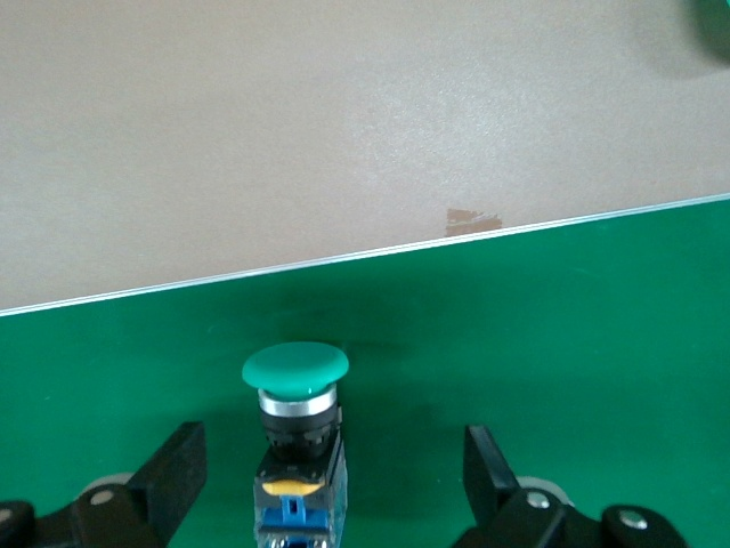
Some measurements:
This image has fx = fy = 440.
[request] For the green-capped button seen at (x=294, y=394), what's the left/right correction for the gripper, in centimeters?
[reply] 1.5 cm left
